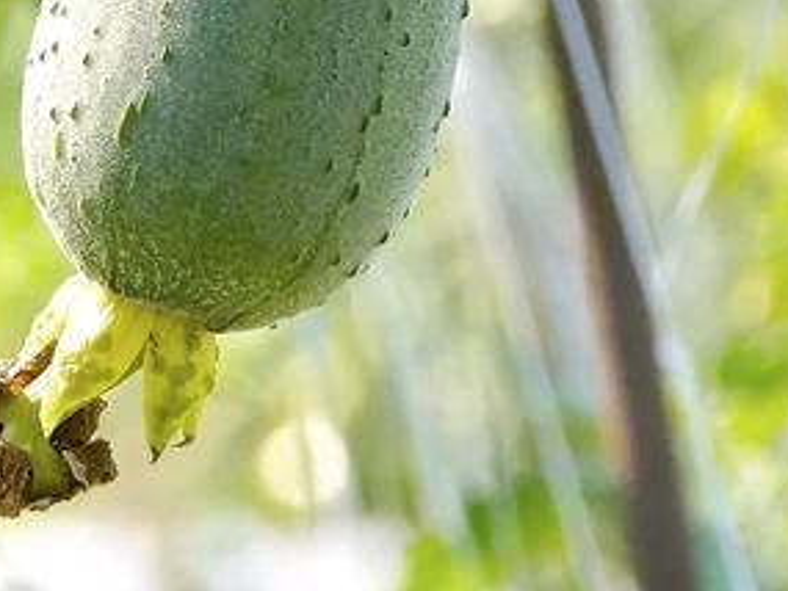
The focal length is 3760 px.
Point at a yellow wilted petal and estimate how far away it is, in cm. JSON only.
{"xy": [92, 352], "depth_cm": 58.1}
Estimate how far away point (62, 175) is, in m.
0.581
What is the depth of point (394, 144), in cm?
58.0
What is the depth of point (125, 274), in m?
0.578
